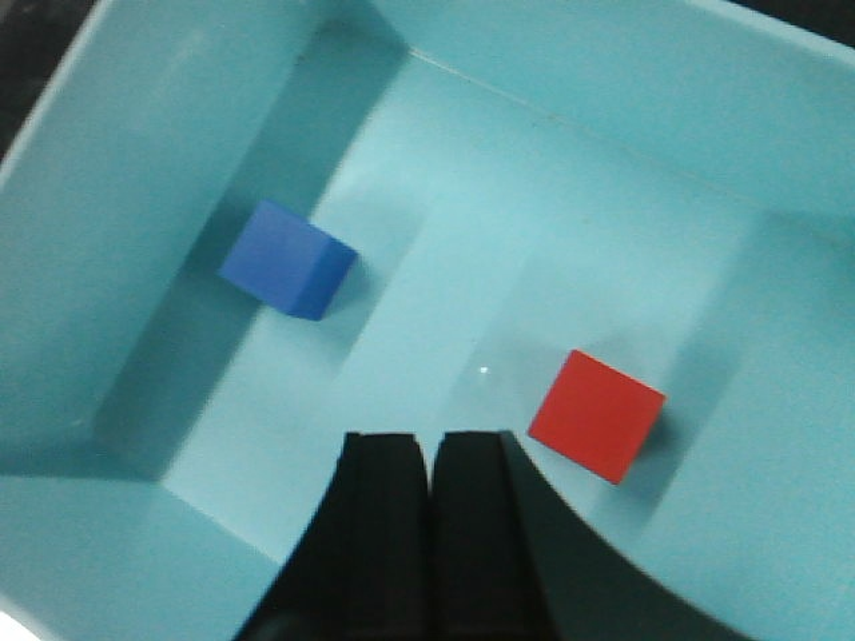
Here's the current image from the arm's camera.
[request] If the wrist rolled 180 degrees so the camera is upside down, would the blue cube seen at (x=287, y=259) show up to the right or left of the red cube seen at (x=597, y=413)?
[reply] right
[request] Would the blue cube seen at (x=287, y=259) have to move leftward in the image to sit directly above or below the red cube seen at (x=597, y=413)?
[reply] no
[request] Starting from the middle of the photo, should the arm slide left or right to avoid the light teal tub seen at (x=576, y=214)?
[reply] left
